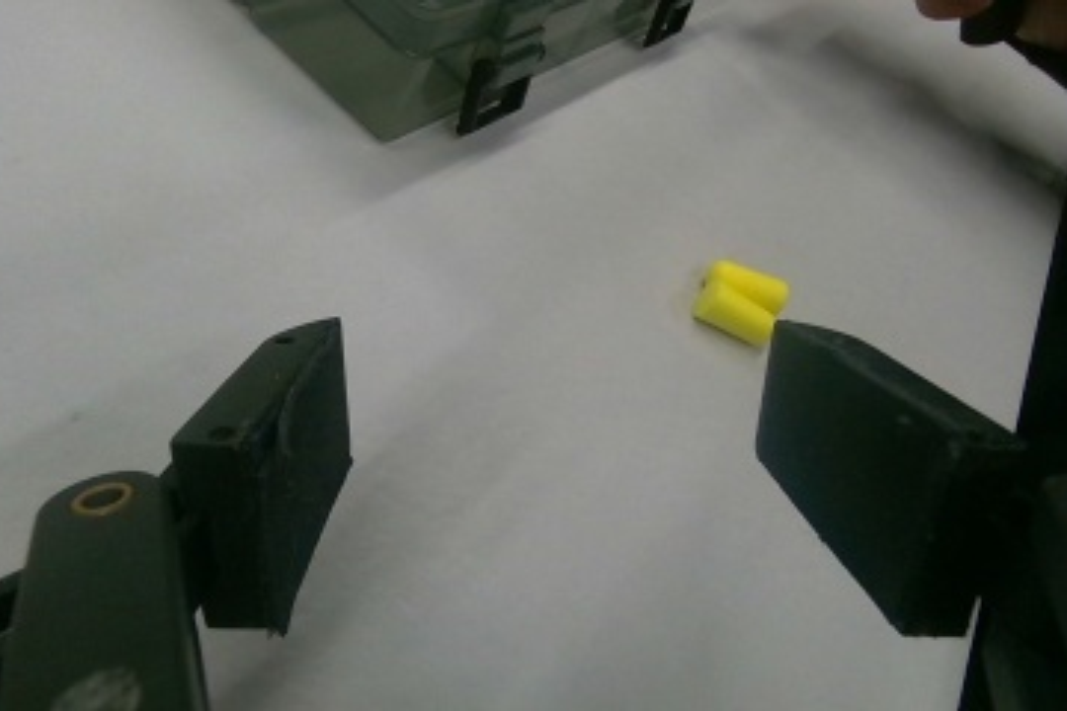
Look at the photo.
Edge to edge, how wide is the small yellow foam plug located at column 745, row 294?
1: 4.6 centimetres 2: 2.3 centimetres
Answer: 2
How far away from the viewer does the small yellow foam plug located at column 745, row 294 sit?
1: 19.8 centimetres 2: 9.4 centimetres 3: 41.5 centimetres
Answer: 1
